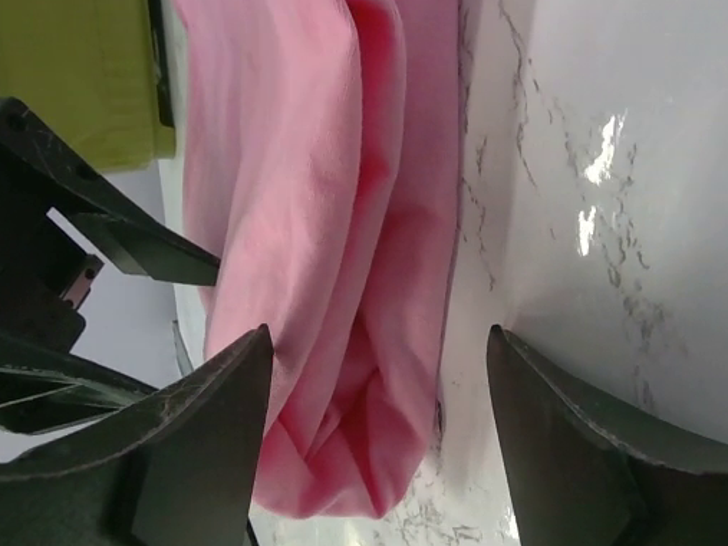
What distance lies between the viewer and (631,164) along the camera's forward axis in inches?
4.14

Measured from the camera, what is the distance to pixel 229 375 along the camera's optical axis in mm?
111

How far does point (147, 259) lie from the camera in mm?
277

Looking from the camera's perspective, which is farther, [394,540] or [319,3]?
[394,540]

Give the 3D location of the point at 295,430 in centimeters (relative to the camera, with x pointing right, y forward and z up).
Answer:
(-2.1, 17.6, -4.9)

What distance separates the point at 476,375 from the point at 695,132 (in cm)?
9.4

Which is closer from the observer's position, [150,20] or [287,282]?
[287,282]

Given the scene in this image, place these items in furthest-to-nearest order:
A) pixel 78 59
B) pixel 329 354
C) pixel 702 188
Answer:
pixel 78 59 → pixel 329 354 → pixel 702 188

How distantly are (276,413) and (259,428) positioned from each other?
1.26 inches

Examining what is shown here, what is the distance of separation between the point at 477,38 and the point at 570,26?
1.24 inches

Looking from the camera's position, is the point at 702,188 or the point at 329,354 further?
the point at 329,354

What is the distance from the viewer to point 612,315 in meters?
0.116

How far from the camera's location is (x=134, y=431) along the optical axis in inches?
3.30

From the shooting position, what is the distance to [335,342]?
170mm

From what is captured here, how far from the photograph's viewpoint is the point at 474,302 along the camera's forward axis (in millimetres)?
160

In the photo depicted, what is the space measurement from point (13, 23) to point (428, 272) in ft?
1.642

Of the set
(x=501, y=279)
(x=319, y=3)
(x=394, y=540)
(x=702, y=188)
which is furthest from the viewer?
(x=394, y=540)

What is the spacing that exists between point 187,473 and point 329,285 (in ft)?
0.239

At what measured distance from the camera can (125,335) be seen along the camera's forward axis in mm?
953

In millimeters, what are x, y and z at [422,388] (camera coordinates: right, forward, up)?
(20, 185, -38)

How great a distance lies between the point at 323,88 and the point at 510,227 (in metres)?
0.057

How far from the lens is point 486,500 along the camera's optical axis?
0.173 metres

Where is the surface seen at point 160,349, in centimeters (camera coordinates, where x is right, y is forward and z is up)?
(-35.6, 99.6, -13.4)
